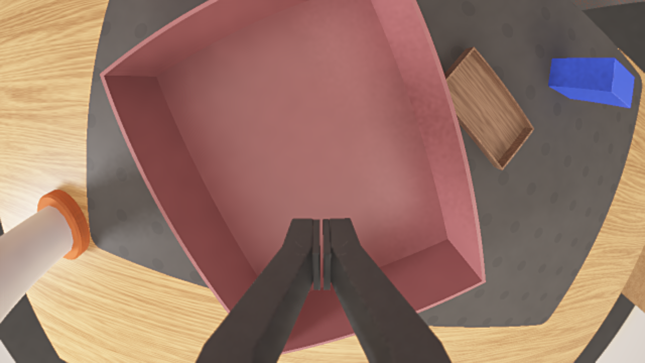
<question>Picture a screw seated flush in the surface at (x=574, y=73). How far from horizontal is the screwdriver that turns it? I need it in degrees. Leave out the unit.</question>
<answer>0</answer>
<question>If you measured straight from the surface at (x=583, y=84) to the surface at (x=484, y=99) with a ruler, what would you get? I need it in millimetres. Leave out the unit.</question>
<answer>107</answer>
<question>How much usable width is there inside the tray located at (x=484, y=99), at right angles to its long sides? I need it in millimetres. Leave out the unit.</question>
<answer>54</answer>
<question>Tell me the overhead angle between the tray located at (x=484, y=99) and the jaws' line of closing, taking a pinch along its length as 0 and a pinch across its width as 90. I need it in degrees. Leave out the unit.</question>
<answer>41</answer>
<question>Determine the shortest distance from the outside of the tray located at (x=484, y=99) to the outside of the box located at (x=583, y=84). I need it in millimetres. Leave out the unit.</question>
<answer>56</answer>
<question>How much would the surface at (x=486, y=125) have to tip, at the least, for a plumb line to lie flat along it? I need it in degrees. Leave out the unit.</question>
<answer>90</answer>
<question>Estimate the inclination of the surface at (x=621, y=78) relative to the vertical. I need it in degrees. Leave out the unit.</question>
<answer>90</answer>
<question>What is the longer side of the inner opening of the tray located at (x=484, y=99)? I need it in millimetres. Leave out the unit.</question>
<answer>102</answer>
